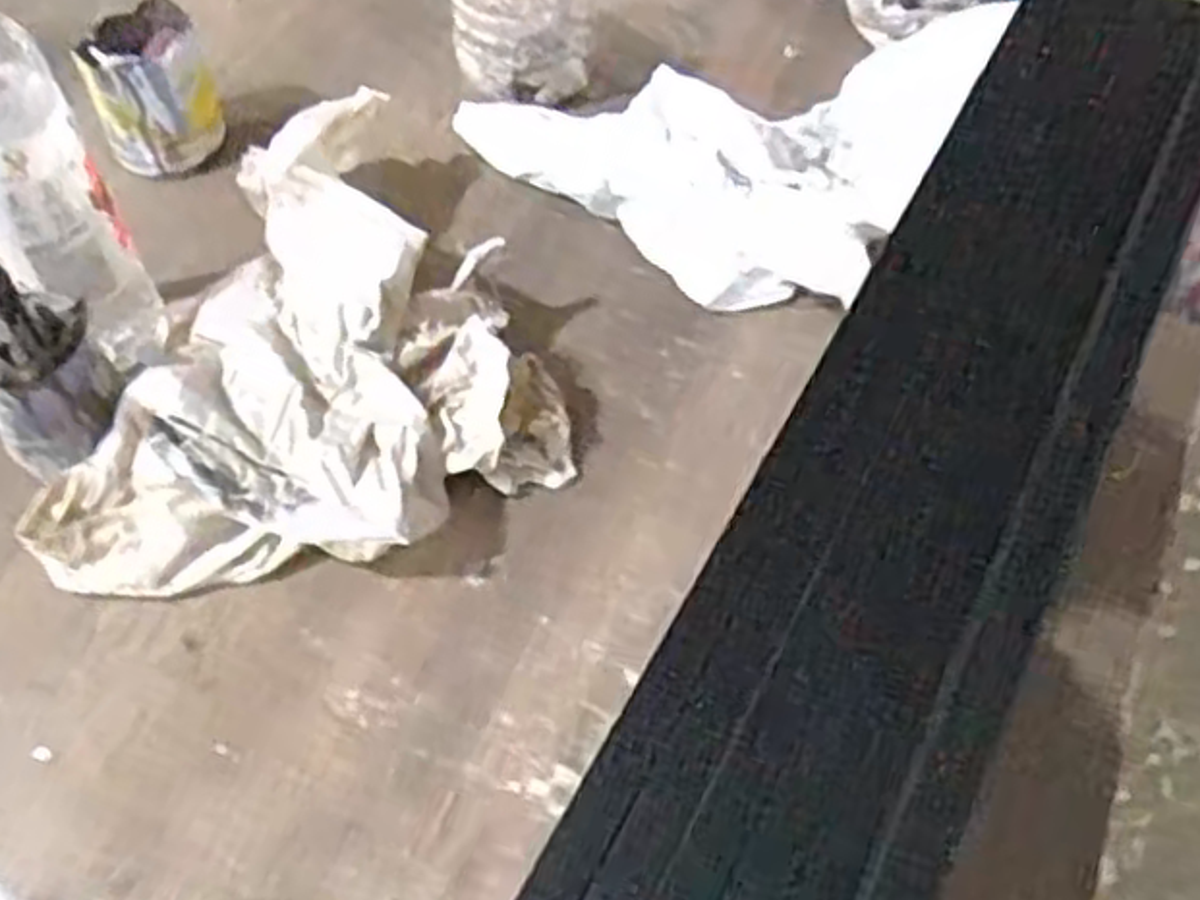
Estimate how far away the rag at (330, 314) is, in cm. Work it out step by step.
Opposite edges: (23, 550), (529, 348)
Real size ~ 26.9 cm
Apparent size = sqrt((529 - 23)**2 + (550 - 348)**2) = 545 px
Focal length ~ 1210 px
Depth = focal length * real size / apparent size = 1210 * 26.9 / 545 = 59.7 cm
